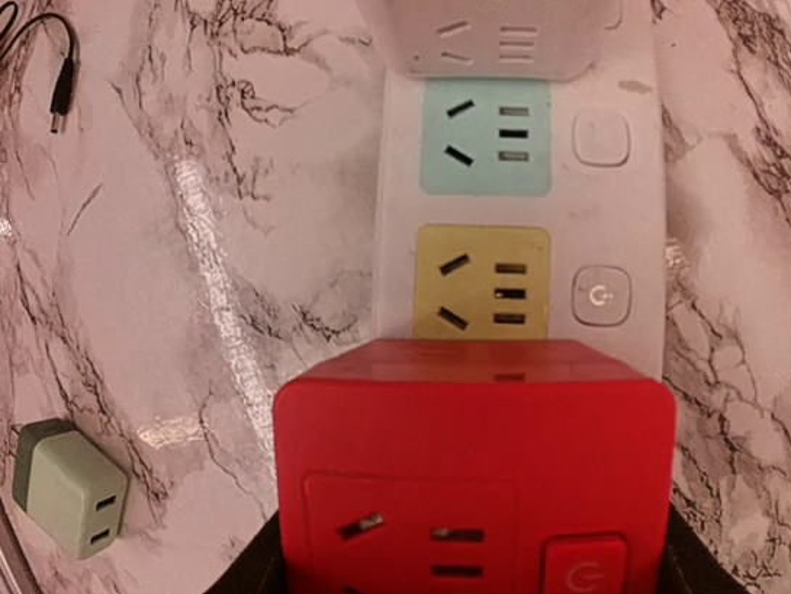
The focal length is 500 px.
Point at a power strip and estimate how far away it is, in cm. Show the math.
Pixel: (585, 183)
Endpoints: (383, 154), (663, 166)
Size in pixels = sqrt((663 - 383)**2 + (166 - 154)**2) = 280 px
Real size ~ 7.5 cm
Depth = focal length * real size / size in pixels = 500 * 7.5 / 280 = 13.4 cm
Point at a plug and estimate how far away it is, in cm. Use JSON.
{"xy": [68, 488], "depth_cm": 13.2}
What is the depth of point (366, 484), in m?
0.07
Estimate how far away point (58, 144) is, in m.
0.17
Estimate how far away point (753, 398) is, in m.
0.15
